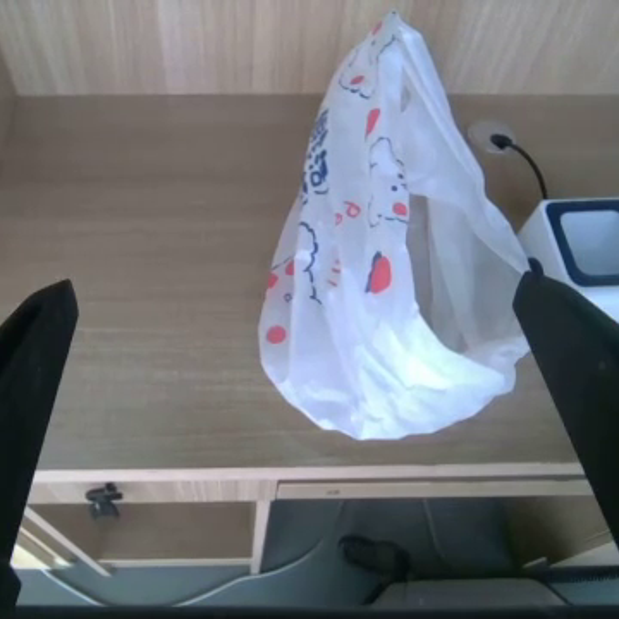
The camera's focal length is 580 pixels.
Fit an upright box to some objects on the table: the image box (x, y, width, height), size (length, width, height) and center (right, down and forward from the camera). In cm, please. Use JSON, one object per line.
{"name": "white plastic bag", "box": [260, 12, 268, 426], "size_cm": [34.0, 20.5, 16.2], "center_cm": [8.2, -6.8, 49.2]}

